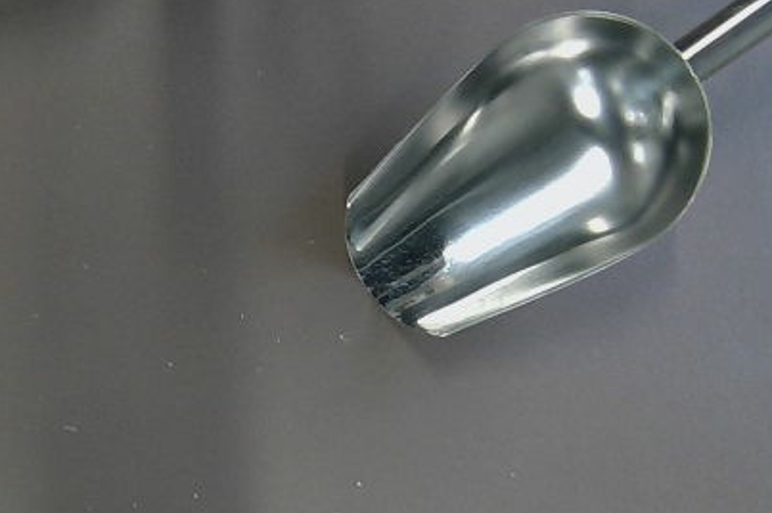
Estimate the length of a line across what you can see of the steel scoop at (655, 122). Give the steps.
Physical span ≈ 8.1 cm
Opposite edges: (574, 13), (700, 182)
Apparent span = √((700 − 574)² + (182 − 13)²) = 211 px
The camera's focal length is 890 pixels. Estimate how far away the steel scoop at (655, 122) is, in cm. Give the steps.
Distance = focal length × physical span ÷ apparent span = 890 × 8.1 ÷ 211 = 34.2 cm
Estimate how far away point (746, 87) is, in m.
0.378
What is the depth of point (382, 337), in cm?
38.1
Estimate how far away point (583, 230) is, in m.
0.353
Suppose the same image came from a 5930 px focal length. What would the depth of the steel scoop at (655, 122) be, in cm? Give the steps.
Distance = focal length × physical span ÷ apparent span = 5930 × 8.1 ÷ 211 = 227.6 cm
